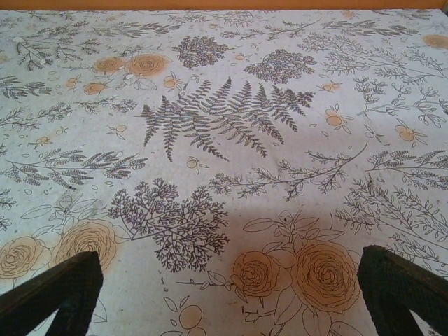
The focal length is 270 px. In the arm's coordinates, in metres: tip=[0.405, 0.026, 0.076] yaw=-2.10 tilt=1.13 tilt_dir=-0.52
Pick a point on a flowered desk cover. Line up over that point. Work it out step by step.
Flowered desk cover: at (229, 153)
Going straight down, the gripper lands at: (232, 304)
Gap right in the picture ≈ 0.000 m
Gap up in the picture ≈ 0.105 m
Picture right, in the arm's axes = (cos(yaw), sin(yaw)) = (cos(-2.10), sin(-2.10)) = (-0.505, -0.863)
Picture up, in the arm's axes = (-sin(yaw), cos(yaw)) = (0.863, -0.505)
Move = gap right * picture right + gap up * picture up = 0.000 * (-0.505, -0.863) + 0.105 * (0.863, -0.505) = (0.091, -0.053) m
Target = tip + move = (0.405, 0.026) + (0.091, -0.053) = (0.496, -0.027) m
Length of the move = sqrt(0.091^2 + (-0.053)^2) = 0.105 m
Lined up already (within 0.02 m)? 0.105 >= 0.02, so no
